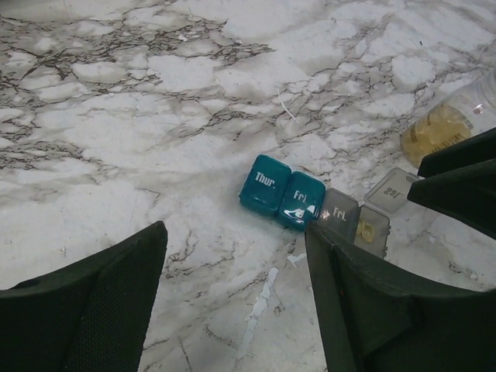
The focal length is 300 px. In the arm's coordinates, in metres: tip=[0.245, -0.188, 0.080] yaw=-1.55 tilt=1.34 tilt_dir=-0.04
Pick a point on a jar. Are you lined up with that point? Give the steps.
Jar: at (466, 114)
Where the gripper would land if it went straight down: (215, 259)
Gap right in the picture ≈ 0.183 m
Gap up in the picture ≈ 0.107 m
Picture right, in the arm's axes = (cos(yaw), sin(yaw)) = (cos(-1.55), sin(-1.55)) = (0.021, -1.000)
Picture up, in the arm's axes = (-sin(yaw), cos(yaw)) = (1.000, 0.021)
Move = gap right × picture right + gap up × picture up = 0.183 × (0.021, -1.000) + 0.107 × (1.000, 0.021) = (0.111, -0.181) m
New position = tip + move = (0.245, -0.188) + (0.111, -0.181) = (0.356, -0.369) m
Length of the move = √(0.111² + (-0.181)²) = 0.212 m
Lined up (within 0.02 m)? 0.212 ≥ 0.02, so no
